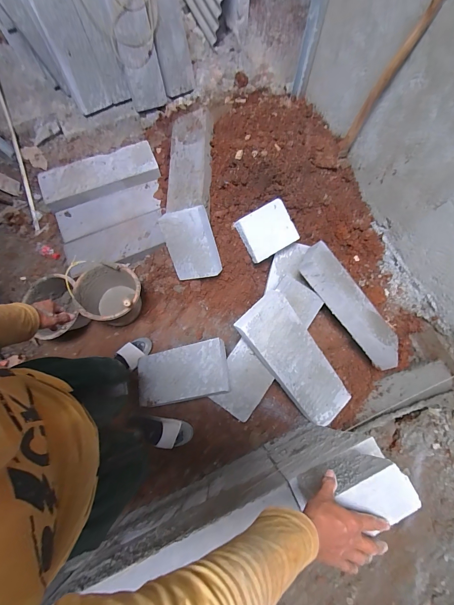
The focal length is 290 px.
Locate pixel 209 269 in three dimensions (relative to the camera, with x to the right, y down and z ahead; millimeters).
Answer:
(-75, -145, 1273)

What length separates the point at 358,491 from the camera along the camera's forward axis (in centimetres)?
50.4

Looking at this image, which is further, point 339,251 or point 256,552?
point 339,251

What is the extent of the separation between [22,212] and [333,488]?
188.9 centimetres

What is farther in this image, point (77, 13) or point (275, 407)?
point (77, 13)

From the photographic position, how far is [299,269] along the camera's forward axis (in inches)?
46.21

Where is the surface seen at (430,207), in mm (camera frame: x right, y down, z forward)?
(787, -368, 1129)

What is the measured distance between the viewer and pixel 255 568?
1.108ft

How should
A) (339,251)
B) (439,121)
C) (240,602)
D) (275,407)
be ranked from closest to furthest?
(240,602), (439,121), (275,407), (339,251)

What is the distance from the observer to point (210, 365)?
1098 millimetres

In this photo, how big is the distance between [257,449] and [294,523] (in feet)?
2.689

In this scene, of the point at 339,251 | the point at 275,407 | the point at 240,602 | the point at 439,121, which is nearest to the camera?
the point at 240,602

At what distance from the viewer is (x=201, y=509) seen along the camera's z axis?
31.09 inches

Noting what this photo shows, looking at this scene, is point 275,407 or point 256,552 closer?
point 256,552

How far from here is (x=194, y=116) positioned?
139.0 cm

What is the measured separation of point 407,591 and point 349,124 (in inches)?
74.03

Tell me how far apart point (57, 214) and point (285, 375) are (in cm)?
137.0

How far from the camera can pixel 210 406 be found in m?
1.251

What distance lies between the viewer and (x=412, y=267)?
4.348 ft

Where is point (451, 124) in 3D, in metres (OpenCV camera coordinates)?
(0.737, -0.584, 0.954)

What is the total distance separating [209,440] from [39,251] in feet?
4.241

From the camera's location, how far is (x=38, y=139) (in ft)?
5.788

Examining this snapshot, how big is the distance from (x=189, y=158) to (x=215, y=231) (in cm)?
36.8
